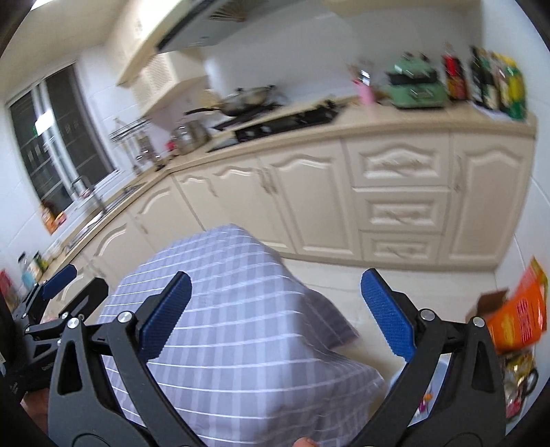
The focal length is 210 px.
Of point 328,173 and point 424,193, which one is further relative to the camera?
point 328,173

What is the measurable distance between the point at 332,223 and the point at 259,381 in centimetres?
86.3

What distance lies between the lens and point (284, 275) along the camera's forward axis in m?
0.36

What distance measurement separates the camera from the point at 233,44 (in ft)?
3.71

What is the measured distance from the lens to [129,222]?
3.757 feet

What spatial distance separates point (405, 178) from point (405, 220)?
0.20 metres

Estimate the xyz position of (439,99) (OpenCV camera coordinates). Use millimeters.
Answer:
(605, -422, 523)

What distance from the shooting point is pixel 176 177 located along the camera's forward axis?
141.2cm

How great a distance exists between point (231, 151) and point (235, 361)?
0.94 meters

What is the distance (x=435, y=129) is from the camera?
51.6cm

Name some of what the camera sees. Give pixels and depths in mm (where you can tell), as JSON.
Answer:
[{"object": "pale floor tiles", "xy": [423, 285], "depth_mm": 857}, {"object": "open cardboard box", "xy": [487, 302]}, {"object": "blue trash bin", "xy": [429, 395]}, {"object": "orange bag", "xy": [519, 313]}]

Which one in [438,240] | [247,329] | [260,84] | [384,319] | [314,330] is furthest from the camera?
[260,84]

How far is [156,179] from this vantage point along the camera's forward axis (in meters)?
1.31

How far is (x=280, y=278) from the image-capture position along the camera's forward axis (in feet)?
1.15

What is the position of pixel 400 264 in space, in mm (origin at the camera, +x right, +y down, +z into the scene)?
(647, 268, 943)

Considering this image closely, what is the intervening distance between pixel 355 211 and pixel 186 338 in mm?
809

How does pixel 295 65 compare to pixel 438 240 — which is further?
pixel 295 65

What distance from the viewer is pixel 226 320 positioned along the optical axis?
1.001ft
